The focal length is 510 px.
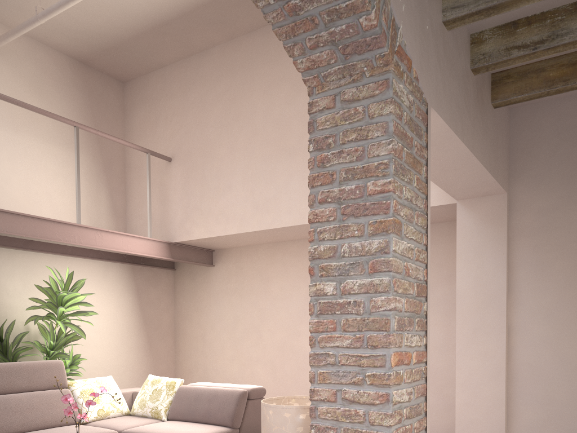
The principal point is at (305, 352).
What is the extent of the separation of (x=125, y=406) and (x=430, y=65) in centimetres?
390

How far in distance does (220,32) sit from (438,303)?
3.55 m

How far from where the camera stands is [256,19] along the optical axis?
5021 millimetres

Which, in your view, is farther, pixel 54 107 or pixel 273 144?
pixel 54 107

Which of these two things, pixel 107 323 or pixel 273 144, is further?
pixel 107 323

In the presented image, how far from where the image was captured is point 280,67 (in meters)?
5.06

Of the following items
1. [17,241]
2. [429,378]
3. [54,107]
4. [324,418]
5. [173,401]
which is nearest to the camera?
[324,418]

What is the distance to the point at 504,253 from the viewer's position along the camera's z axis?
12.9 ft

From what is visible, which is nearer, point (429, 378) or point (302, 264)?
point (429, 378)

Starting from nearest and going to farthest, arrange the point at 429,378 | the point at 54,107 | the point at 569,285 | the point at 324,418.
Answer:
the point at 324,418 → the point at 429,378 → the point at 569,285 → the point at 54,107

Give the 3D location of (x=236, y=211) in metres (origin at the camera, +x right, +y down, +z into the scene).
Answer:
(-0.73, -1.50, 5.42)

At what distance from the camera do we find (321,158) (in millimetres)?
2193

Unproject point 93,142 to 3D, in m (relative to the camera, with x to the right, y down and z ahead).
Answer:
(-2.48, -2.45, 5.95)

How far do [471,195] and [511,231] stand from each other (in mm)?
416

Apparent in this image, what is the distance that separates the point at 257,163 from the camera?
207 inches

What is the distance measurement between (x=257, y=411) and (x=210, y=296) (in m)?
2.50

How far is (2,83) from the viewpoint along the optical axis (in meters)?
5.08

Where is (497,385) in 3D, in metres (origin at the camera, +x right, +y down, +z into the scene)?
(1.50, 0.26, 4.00)

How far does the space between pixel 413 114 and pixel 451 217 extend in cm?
267

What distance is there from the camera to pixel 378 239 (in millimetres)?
2066

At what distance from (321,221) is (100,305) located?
4.48 meters

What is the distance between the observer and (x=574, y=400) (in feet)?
12.4

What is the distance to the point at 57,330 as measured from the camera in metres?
5.51
